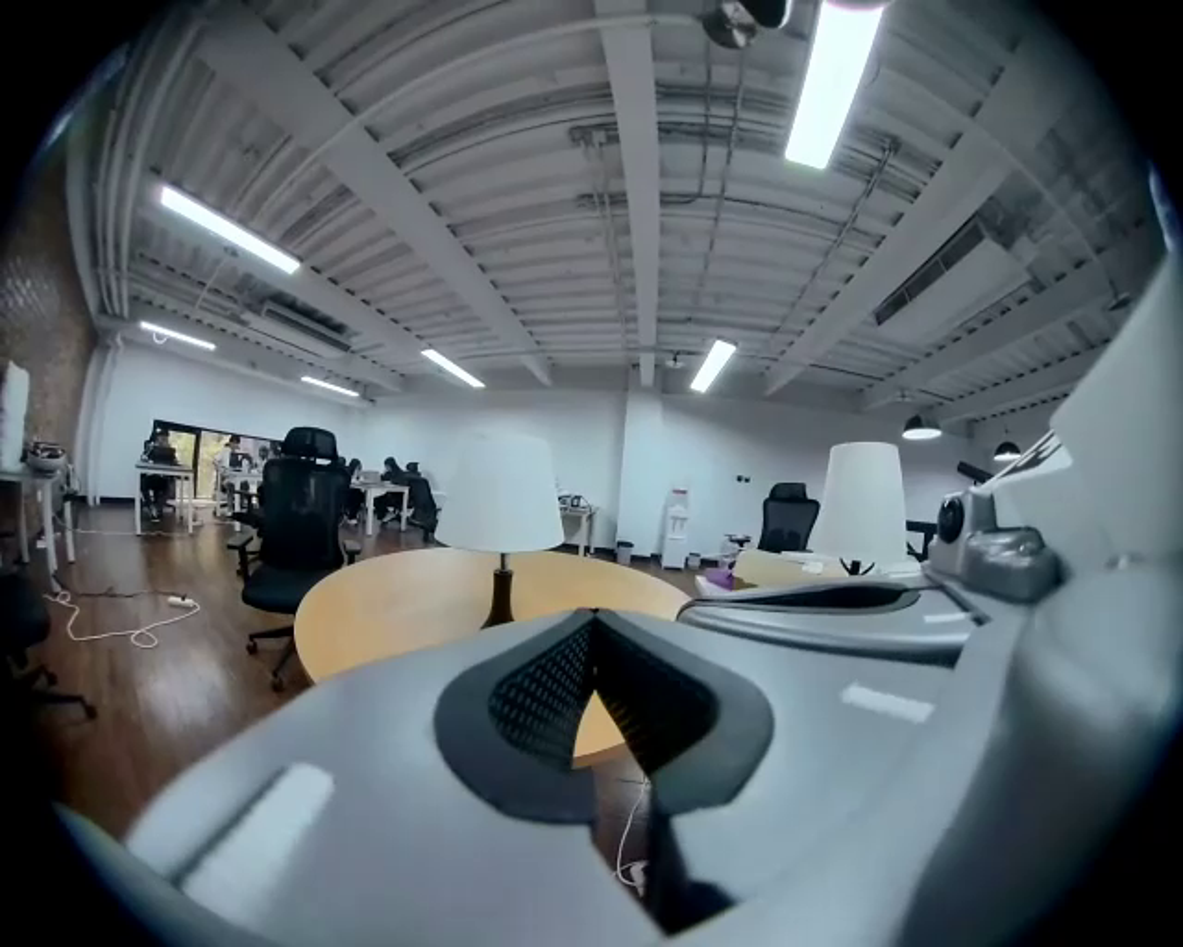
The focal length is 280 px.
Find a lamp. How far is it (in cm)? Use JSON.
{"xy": [500, 496], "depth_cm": 38.3}
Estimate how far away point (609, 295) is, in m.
2.600
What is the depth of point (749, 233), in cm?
153.9
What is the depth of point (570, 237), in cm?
187.1
